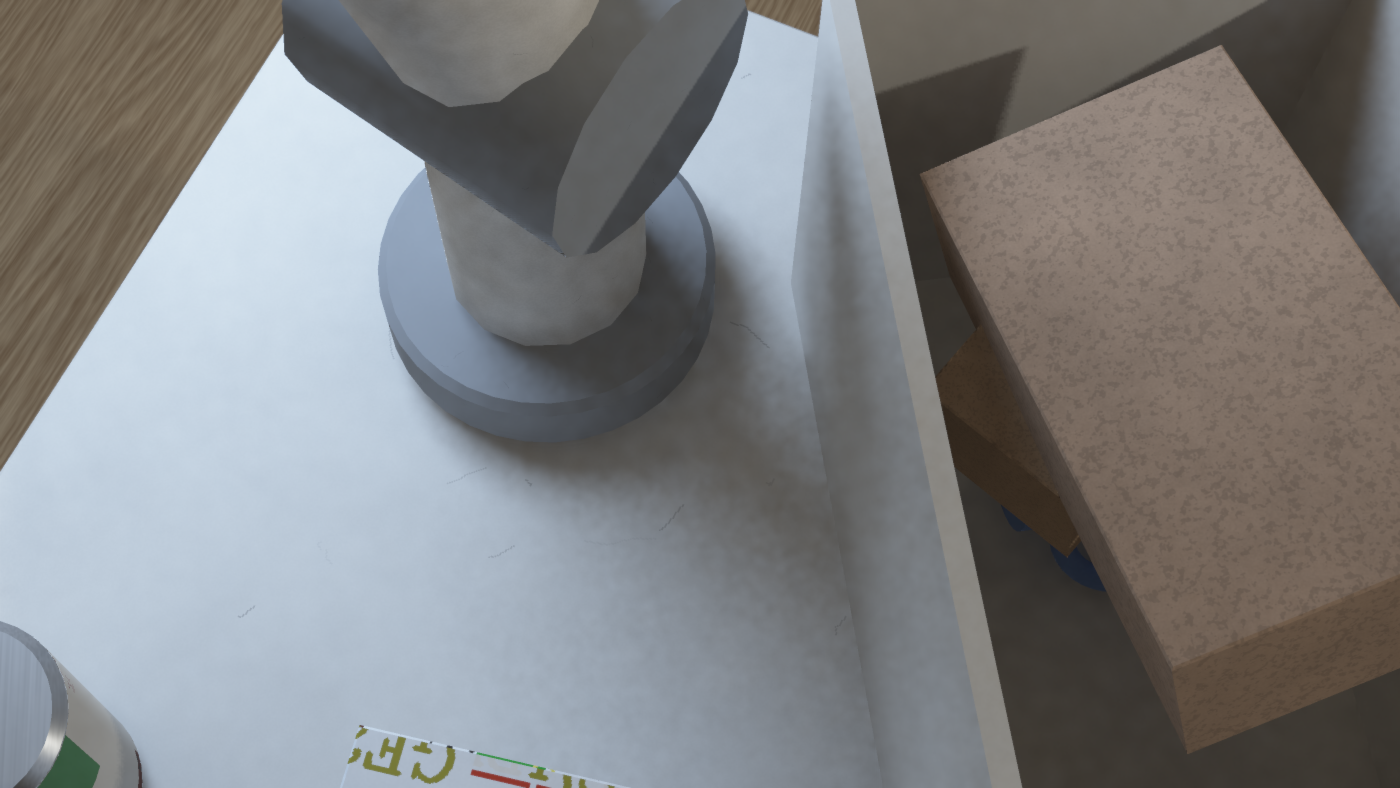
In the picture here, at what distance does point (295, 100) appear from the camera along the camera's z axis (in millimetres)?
890

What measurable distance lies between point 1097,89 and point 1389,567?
25.5 centimetres

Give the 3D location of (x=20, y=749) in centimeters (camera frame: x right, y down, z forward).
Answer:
(-22.7, 11.9, 65.4)

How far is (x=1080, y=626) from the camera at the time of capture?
0.787 meters

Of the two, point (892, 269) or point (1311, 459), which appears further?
point (892, 269)

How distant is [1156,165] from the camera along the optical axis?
62.5cm

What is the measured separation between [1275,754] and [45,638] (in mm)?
490

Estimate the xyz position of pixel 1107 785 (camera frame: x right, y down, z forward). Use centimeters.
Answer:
(15.9, 15.2, 76.0)

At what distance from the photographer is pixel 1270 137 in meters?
0.619

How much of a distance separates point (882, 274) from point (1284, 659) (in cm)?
16.8

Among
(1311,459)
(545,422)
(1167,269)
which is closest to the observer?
(1311,459)

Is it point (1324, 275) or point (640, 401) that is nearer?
point (1324, 275)

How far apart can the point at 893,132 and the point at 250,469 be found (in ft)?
0.989

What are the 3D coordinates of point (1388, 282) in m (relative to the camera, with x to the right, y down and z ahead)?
(0.245, -0.040, 0.696)

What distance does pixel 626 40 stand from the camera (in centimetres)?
60.7

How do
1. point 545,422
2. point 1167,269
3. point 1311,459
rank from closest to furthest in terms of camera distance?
1. point 1311,459
2. point 1167,269
3. point 545,422

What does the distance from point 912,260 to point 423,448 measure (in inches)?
8.72

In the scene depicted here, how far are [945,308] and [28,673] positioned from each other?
0.403 meters

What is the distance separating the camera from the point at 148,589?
79.3cm

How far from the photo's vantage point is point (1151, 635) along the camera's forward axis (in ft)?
1.794

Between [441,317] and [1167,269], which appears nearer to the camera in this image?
[1167,269]

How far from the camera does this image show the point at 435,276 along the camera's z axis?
32.03 inches

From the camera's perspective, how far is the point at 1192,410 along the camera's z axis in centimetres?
57.5
